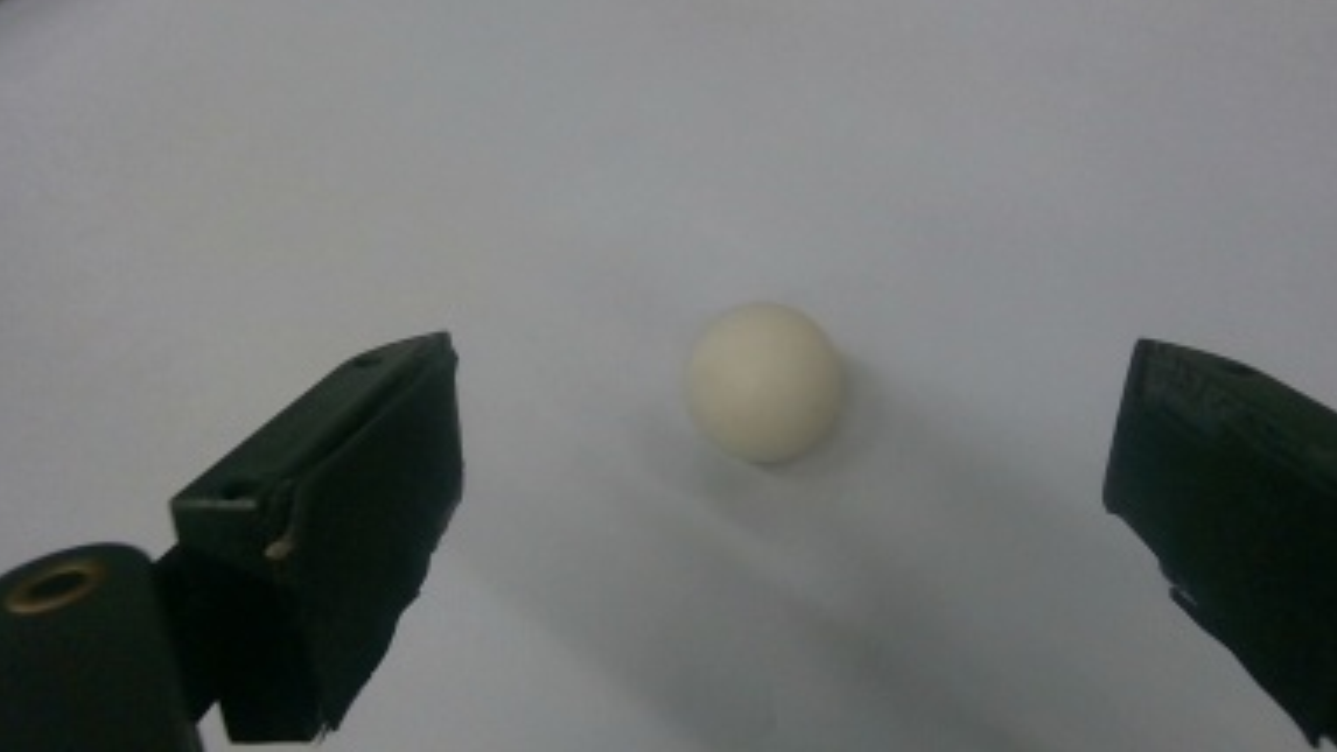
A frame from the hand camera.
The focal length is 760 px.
**Verify: width of the ball at (x=764, y=382) > 9 centimetres? Answer yes or no.**
no

**distance from camera to the ball at (x=764, y=382)? Answer in cm. No need to be exact. Just the number.**
18

